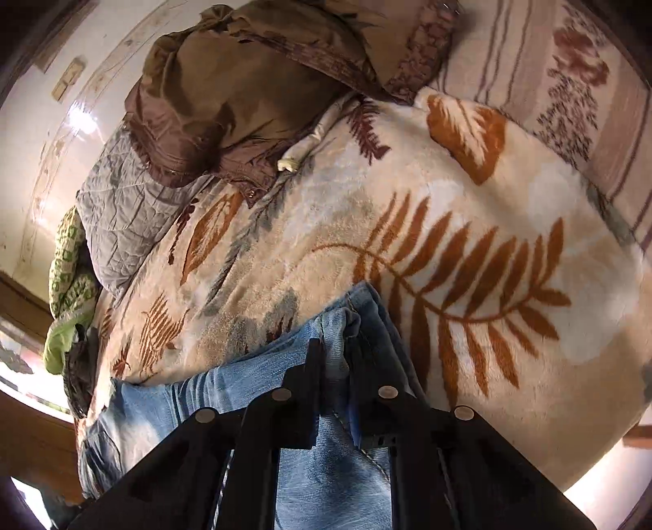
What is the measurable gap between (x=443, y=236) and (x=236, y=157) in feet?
0.975

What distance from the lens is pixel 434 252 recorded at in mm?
150

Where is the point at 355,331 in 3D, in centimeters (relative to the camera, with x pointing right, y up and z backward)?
(1.3, -2.8, -13.3)

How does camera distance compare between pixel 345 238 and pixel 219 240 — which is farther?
pixel 219 240

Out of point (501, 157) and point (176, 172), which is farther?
point (176, 172)

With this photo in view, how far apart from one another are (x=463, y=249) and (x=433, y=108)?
196 millimetres

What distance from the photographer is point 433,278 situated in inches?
5.74

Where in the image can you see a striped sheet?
(571, 82)

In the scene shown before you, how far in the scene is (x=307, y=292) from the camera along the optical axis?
0.194 m

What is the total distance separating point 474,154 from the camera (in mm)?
174

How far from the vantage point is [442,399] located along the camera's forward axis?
115 mm

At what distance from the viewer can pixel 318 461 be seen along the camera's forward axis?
10.7 centimetres

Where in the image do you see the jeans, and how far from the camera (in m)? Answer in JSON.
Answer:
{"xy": [350, 326], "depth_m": 0.134}

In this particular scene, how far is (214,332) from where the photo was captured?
0.212 metres

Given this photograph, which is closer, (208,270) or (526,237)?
(526,237)

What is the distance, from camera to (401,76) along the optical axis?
8.73 inches

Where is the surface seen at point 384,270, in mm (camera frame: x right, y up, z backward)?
(37, 6, -168)

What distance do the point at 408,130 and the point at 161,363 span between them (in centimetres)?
38.1

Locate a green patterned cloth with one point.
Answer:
(69, 277)

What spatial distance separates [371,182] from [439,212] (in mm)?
83
